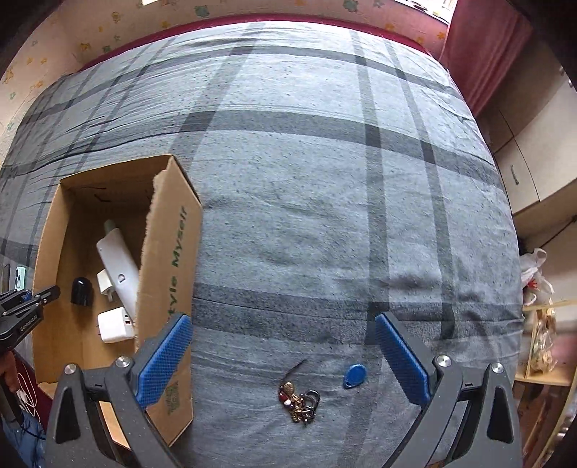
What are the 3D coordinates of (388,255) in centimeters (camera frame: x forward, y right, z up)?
(26.6, 12.8, -2.6)

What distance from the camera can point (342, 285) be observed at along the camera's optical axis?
25.4 centimetres

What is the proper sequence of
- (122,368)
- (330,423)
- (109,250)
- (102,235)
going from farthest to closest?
(102,235), (109,250), (330,423), (122,368)

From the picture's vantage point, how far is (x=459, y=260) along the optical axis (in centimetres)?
26.5

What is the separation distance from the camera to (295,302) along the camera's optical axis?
0.248m

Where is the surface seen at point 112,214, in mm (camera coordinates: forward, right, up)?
(274, -281, 37)

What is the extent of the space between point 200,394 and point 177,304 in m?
0.121

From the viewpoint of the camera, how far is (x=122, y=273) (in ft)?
0.718

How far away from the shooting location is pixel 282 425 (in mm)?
194

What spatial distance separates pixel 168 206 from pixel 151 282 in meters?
0.073

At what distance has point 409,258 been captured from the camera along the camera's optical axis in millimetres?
265

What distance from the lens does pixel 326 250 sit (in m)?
0.269

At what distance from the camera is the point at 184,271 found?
8.74 inches

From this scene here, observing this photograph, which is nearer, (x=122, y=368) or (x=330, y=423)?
(x=122, y=368)

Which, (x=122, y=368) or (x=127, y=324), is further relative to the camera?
(x=127, y=324)

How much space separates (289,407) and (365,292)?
16.9 cm

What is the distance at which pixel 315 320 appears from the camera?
0.240 m

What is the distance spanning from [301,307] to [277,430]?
0.539 ft

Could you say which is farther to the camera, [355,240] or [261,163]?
[261,163]

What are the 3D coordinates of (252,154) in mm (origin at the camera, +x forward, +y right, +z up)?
(313, -52, 119)

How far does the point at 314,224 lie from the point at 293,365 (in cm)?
17.2

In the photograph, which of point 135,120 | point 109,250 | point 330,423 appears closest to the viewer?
point 330,423

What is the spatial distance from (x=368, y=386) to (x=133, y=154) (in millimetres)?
519
